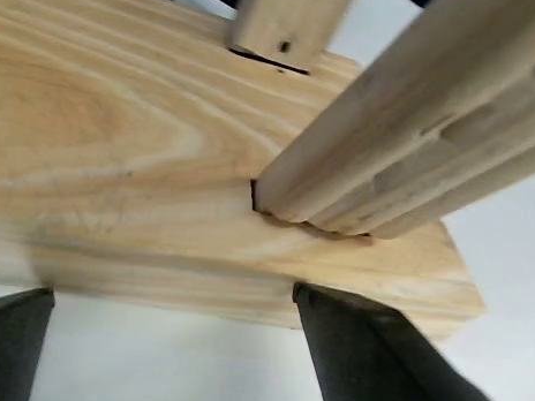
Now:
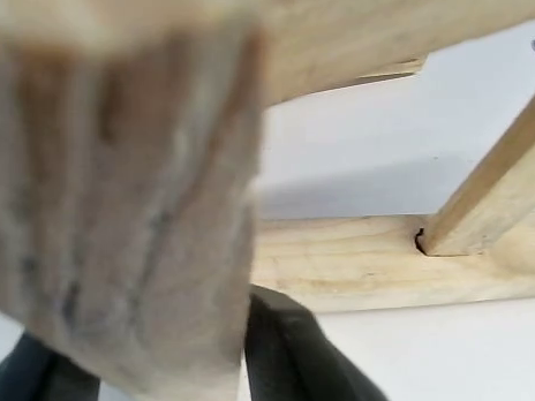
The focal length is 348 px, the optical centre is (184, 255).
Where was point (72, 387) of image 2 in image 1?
on the gripper
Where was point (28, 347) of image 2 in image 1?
on the gripper
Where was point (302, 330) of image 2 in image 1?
on the gripper
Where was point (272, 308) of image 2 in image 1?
on the gripper
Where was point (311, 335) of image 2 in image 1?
on the gripper
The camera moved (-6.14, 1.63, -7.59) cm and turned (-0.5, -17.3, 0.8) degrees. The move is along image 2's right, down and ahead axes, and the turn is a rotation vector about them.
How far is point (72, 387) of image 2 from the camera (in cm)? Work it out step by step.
In image 1: it moves with the camera, so can't triangulate
Depth by eye ~ 6.8 cm
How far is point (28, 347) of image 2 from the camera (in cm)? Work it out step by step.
In image 1: it moves with the camera, so can't triangulate
Depth by eye ~ 6.7 cm
